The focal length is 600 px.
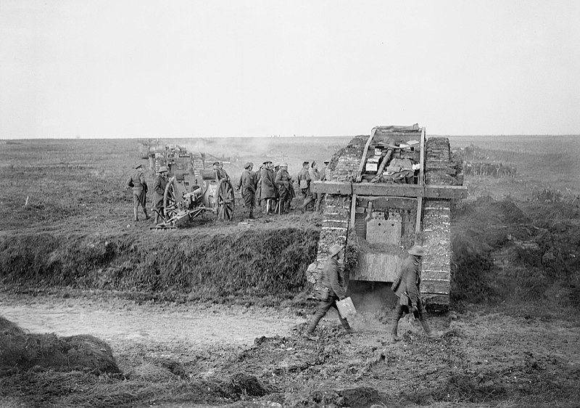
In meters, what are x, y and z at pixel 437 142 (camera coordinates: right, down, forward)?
(3.09, -1.28, 12.55)

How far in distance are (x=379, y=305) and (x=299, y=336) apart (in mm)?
2242

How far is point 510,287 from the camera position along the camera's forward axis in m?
11.6

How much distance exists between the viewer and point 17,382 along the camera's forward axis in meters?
6.84

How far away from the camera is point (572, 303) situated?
11.0 meters

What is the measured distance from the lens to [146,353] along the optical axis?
361 inches

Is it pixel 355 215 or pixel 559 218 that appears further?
pixel 559 218

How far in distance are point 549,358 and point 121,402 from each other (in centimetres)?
570

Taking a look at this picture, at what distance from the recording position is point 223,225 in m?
15.4

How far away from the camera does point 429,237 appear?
35.7 feet

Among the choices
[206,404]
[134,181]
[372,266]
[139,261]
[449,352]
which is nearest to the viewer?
[206,404]

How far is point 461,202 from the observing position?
54.2ft

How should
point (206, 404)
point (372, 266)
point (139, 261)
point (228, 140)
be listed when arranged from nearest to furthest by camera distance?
point (206, 404) → point (372, 266) → point (139, 261) → point (228, 140)

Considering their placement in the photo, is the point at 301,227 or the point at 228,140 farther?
the point at 228,140

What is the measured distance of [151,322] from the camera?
1088 cm

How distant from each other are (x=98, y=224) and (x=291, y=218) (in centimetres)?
520

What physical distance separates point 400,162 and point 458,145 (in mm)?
46250

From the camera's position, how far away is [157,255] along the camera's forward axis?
13039 mm

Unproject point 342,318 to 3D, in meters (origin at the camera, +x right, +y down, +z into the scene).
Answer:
(0.84, 1.83, 9.59)

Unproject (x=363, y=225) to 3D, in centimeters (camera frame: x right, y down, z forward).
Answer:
(143, 42, 1163)

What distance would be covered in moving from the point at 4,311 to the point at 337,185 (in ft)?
22.8

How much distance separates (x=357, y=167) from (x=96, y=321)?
5.85 meters

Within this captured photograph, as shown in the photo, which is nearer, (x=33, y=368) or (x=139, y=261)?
(x=33, y=368)
